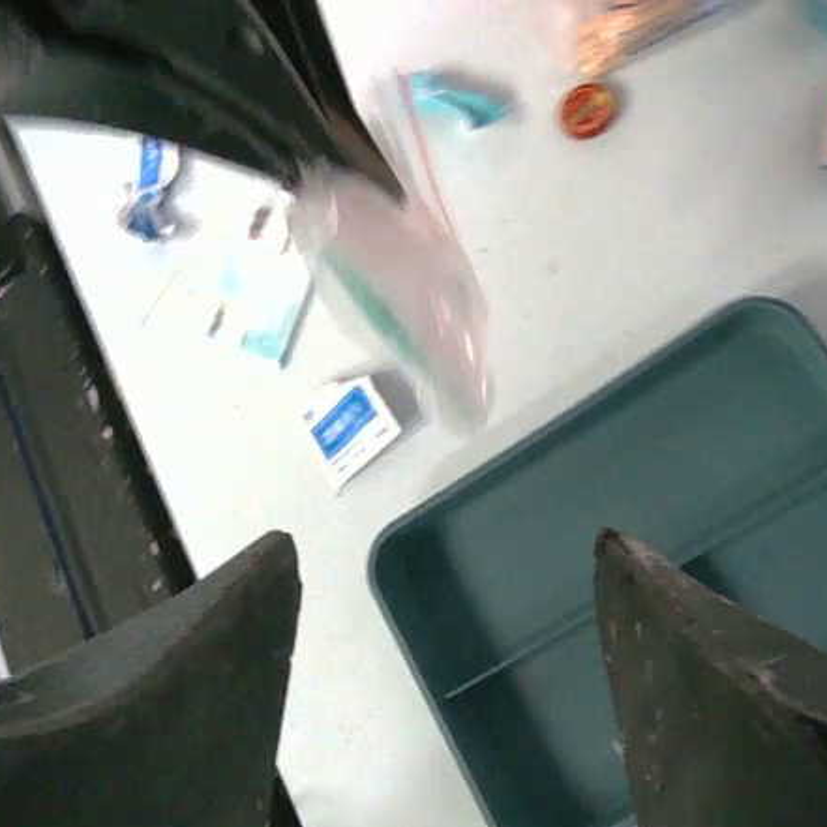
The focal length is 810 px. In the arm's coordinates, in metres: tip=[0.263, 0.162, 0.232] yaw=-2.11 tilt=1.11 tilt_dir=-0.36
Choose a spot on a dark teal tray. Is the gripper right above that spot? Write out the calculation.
Dark teal tray: at (732, 458)
Where the gripper would land: (618, 585)
Offset right in the image ≈ 0.050 m
Offset up in the image ≈ 0.052 m
Image right, in the arm's axes = (cos(yaw), sin(yaw)) = (cos(-2.11), sin(-2.11)) = (-0.513, -0.858)
Image up, in the arm's axes = (-sin(yaw), cos(yaw)) = (0.858, -0.513)
Move = offset right × image right + offset up × image up = 0.050 × (-0.513, -0.858) + 0.052 × (0.858, -0.513) = (0.019, -0.070) m
New position = tip + move = (0.263, 0.162) + (0.019, -0.070) = (0.282, 0.092) m
Distance to move = √(0.019² + (-0.070)²) = 0.073 m
Lined up (within 0.02 m)? 0.073 ≥ 0.02, so no
